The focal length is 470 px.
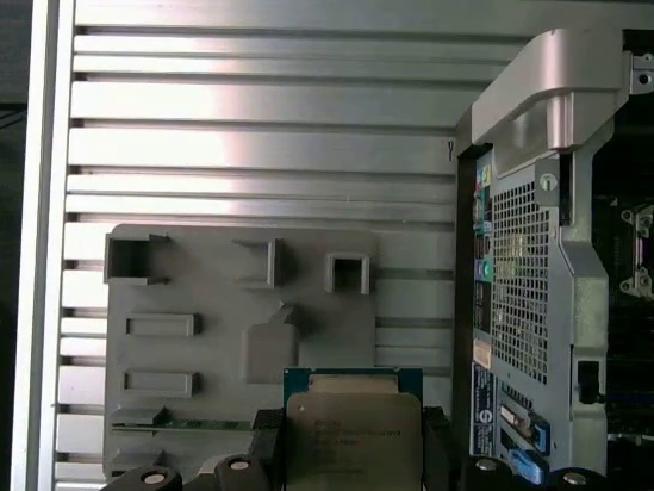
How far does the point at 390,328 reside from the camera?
390 mm

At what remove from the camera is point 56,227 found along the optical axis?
0.393 meters

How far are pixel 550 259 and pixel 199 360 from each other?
0.273 meters

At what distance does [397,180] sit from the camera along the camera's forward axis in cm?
39.4

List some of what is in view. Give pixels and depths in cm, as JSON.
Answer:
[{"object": "grey plastic parts tray", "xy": [197, 298], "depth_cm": 38.4}]

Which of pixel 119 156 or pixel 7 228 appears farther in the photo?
pixel 7 228

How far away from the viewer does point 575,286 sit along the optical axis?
22.0 cm

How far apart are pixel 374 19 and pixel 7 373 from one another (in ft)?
4.314

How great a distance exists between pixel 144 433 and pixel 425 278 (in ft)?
0.856

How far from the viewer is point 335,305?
0.384 m

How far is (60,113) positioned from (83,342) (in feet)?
0.637

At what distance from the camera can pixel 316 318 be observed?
38.4cm

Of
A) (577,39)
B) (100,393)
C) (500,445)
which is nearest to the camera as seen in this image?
(577,39)

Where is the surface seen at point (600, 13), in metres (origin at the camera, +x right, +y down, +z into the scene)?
(0.233, -0.197, 0.398)

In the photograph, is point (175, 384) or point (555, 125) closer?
point (555, 125)

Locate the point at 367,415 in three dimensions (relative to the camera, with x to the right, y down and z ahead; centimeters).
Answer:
(1.3, 5.4, 14.9)

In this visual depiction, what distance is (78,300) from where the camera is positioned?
0.392 metres

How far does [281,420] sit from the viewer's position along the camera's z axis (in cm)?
14.6
